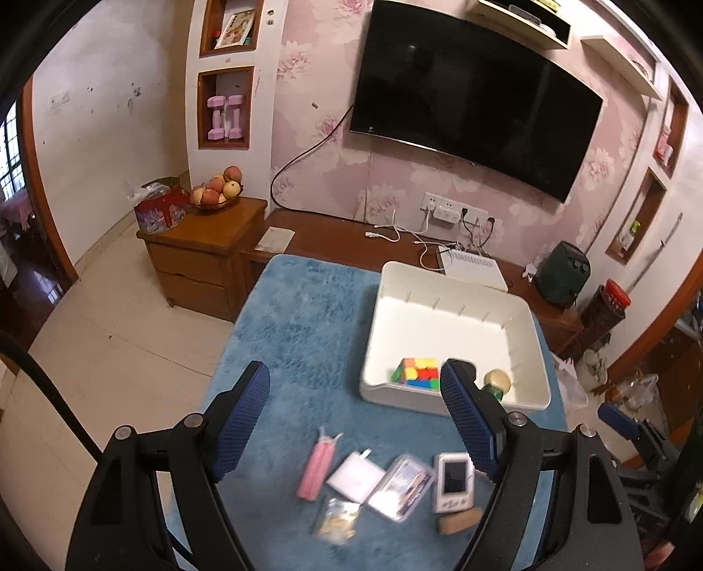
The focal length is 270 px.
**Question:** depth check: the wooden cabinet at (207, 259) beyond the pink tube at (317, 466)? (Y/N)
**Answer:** Y

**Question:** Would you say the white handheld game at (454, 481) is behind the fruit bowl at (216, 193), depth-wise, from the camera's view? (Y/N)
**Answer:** N

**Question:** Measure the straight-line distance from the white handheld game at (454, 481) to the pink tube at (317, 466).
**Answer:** 18.4 centimetres

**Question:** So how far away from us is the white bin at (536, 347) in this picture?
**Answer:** 39.4 centimetres

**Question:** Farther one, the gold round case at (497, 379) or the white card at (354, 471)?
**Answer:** The gold round case

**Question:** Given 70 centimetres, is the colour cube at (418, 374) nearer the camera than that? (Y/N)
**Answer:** Y

